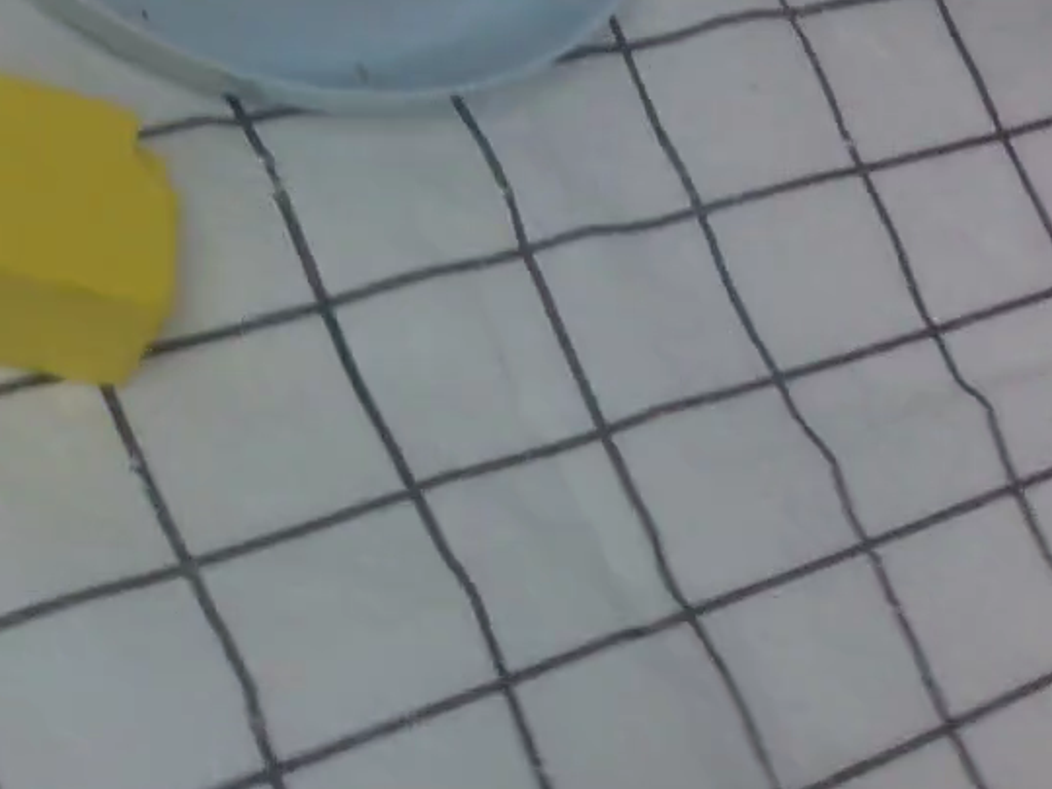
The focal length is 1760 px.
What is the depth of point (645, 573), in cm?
34.7
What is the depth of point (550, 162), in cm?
36.9
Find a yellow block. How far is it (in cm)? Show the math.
Position in the image: (57, 230)
Opposite edges: (35, 372), (87, 99)
Apparent span = √((87 - 35)² + (372 - 99)²) = 278 px
Real span ≈ 4.7 cm
Depth = focal length · real span / apparent span = 1760 · 4.7 / 278 = 29.8 cm
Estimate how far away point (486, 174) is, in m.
0.362
